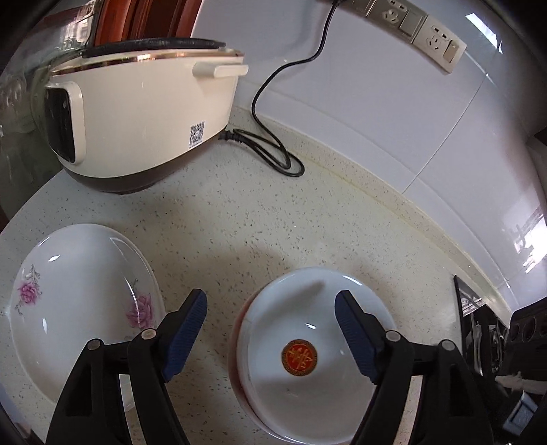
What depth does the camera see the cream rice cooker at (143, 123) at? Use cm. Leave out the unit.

14.0

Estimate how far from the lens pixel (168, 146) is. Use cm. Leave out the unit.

18.0

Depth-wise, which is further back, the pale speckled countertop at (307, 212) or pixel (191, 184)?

pale speckled countertop at (307, 212)

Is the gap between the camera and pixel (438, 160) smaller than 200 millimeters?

no

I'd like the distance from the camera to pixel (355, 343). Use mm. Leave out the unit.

81

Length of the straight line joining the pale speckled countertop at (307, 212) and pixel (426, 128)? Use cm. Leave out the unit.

27.6

